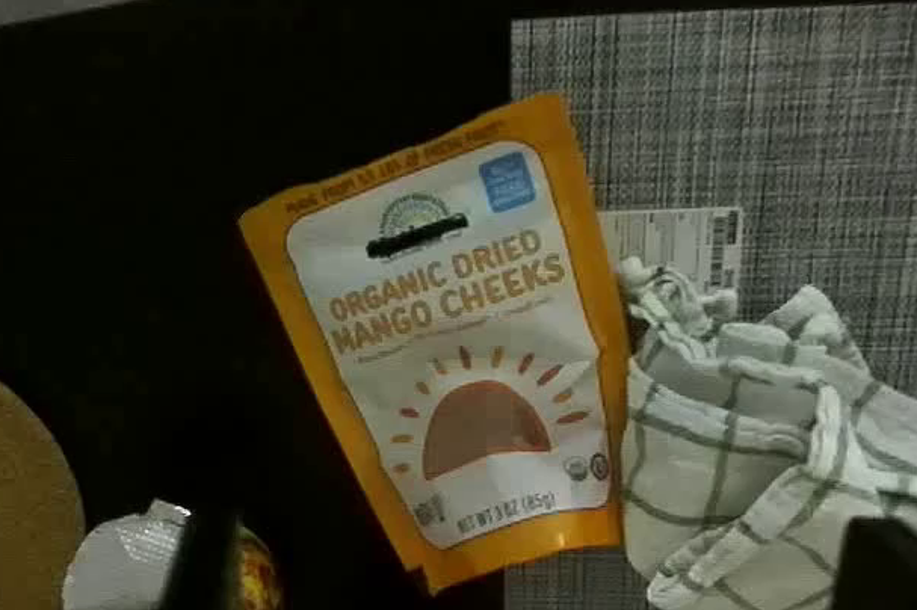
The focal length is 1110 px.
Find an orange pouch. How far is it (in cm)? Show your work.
Position in the image: (467, 340)
Edge pixels: (397, 152), (552, 552)
Apparent size = √((552 - 397)² + (552 - 152)²) = 429 px
True size ≈ 17.6 cm
Depth = focal length · true size / apparent size = 1110 · 17.6 / 429 = 45.5 cm
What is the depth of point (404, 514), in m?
0.50
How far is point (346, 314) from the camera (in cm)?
48.1
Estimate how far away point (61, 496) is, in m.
0.54
